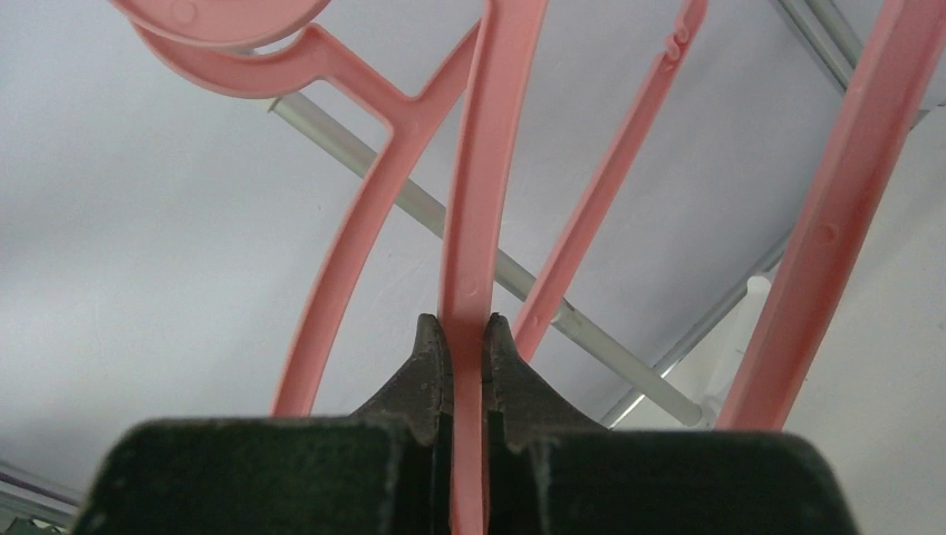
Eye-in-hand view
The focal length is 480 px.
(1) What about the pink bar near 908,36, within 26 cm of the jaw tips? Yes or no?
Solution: yes
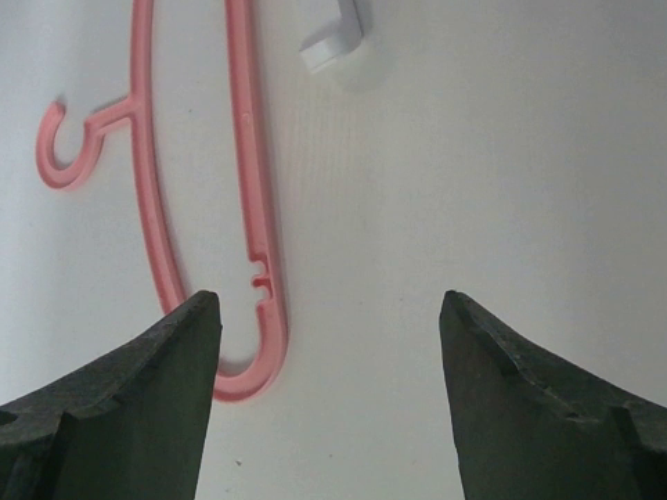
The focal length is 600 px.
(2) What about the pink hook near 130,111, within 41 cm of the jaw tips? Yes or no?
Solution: yes
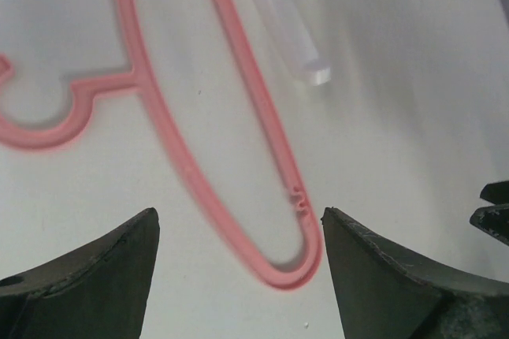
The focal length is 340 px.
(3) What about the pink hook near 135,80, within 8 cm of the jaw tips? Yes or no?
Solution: no
